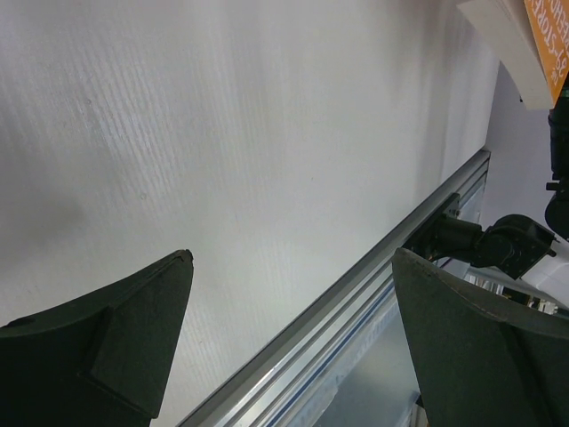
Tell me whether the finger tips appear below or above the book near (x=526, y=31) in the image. below
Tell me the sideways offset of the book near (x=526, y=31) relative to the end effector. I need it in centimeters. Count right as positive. 17.0
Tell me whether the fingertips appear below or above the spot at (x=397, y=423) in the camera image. above
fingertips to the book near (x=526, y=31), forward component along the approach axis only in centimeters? 18.2
